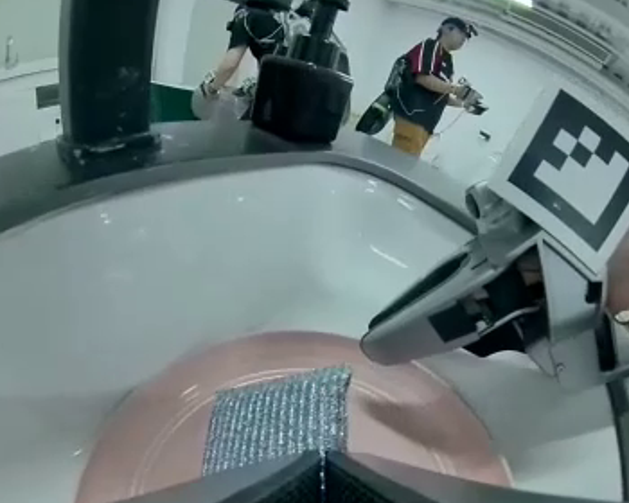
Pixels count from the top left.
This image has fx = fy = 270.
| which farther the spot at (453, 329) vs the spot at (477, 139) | The spot at (477, 139). |
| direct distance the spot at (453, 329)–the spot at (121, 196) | 196 mm. |
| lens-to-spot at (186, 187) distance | 162 mm. |
